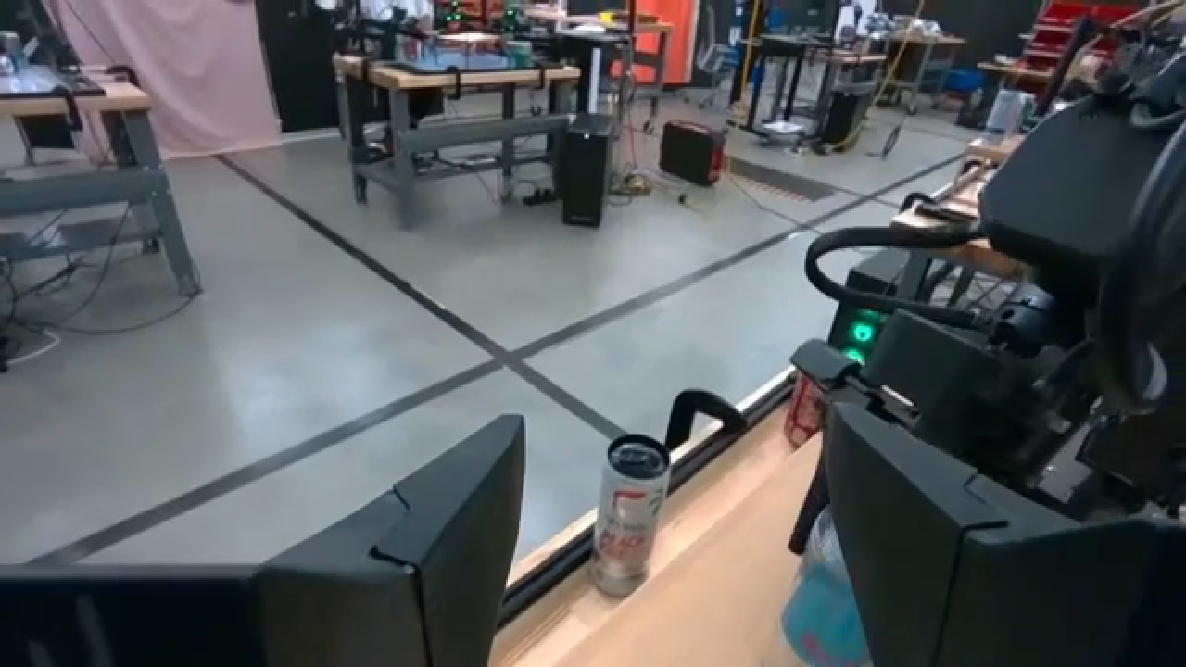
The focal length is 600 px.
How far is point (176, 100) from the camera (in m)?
4.089
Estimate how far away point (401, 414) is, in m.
2.051
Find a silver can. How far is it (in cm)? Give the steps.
Position in the image: (636, 475)
Edge pixels: (600, 510), (658, 521)
Span in the image = sqrt((658 - 600)**2 + (521 - 510)**2) = 59 px
True span ~ 5.1 cm
Depth = focal length * true span / span in the image = 600 * 5.1 / 59 = 51.9 cm
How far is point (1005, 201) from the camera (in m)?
0.222
